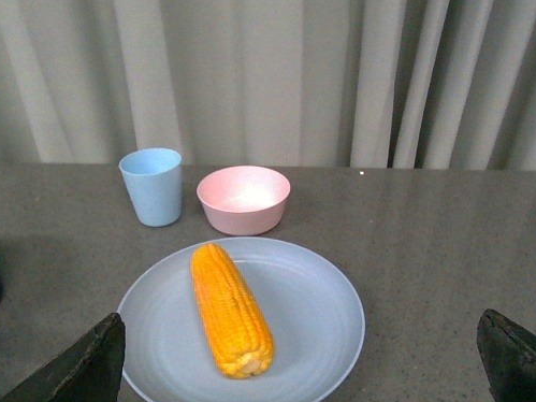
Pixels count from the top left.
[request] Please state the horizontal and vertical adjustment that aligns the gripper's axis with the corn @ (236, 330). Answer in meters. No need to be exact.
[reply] 0.03 meters to the left, 0.18 meters down
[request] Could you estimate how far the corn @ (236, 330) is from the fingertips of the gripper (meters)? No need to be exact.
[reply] 0.26 meters
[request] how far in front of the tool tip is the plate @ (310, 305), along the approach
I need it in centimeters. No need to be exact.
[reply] 26 centimeters
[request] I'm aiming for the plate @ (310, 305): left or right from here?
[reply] right
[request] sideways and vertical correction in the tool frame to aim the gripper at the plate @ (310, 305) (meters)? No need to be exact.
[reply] 0.04 meters to the right, 0.21 meters down
